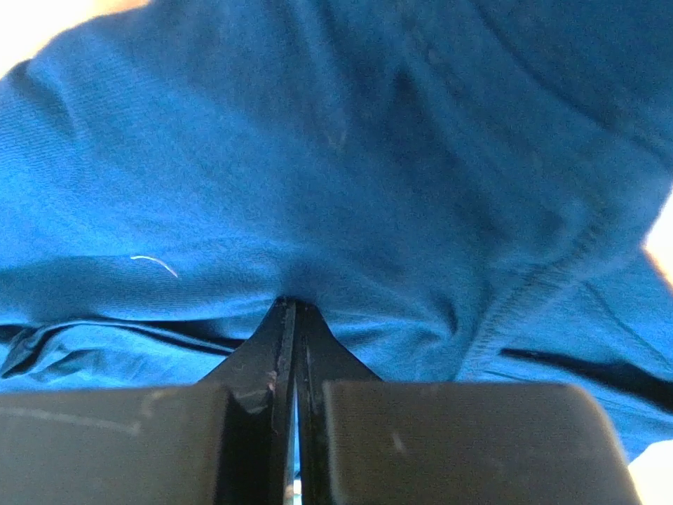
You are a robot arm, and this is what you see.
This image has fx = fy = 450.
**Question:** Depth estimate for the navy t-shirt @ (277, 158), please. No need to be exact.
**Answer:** about 11 cm

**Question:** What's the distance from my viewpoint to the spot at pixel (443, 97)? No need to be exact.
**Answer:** about 10 cm

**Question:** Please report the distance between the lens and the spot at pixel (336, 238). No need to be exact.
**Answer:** about 12 cm

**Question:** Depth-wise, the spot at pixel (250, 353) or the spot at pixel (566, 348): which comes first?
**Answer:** the spot at pixel (250, 353)

